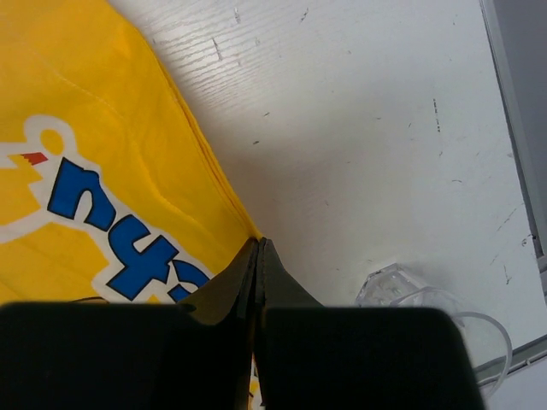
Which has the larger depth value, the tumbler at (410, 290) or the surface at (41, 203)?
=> The tumbler at (410, 290) is farther.
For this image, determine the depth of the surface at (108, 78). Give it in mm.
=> Around 204 mm.
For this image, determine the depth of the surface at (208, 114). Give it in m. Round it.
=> I'd estimate 0.24 m.
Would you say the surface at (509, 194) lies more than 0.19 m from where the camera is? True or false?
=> True
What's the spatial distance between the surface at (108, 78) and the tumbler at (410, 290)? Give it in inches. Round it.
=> That's roughly 10 in.
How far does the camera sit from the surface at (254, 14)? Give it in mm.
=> Estimated at 223 mm.
